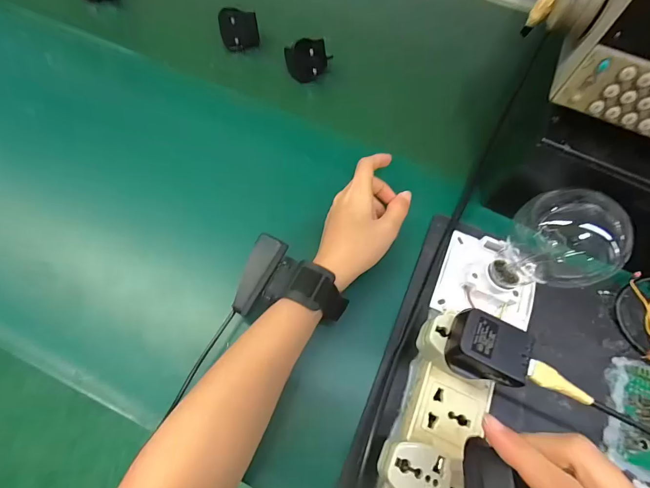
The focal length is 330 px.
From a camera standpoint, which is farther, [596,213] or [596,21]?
[596,21]

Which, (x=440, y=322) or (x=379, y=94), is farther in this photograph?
(x=379, y=94)

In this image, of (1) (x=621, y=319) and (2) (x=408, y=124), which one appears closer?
(1) (x=621, y=319)

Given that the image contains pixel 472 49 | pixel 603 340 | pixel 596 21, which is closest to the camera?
pixel 596 21

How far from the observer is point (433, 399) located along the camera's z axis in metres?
0.25

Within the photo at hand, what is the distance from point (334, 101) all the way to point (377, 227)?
11.27 inches

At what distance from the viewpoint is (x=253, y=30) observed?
0.44 m

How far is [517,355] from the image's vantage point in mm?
215

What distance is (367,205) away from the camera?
11.35 inches

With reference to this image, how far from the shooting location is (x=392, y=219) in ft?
0.96

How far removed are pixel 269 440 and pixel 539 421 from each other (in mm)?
223

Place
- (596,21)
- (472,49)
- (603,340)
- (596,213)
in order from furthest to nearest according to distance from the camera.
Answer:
(472,49) > (603,340) > (596,21) > (596,213)

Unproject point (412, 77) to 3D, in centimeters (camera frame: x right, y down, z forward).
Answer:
(12.3, -23.6, 47.2)

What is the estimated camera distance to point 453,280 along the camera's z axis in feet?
1.06

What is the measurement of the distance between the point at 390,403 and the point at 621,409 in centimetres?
19.5

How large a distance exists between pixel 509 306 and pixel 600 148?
0.15m

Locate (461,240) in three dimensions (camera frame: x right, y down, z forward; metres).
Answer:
(0.139, -0.004, 0.339)

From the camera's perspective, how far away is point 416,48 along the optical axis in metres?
0.46

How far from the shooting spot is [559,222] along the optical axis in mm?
222

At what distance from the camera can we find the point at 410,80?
18.68 inches

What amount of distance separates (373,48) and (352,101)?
7.6cm

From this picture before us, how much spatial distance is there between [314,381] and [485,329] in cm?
15.8

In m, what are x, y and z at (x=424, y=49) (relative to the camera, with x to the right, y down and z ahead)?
(0.137, -0.269, 0.461)
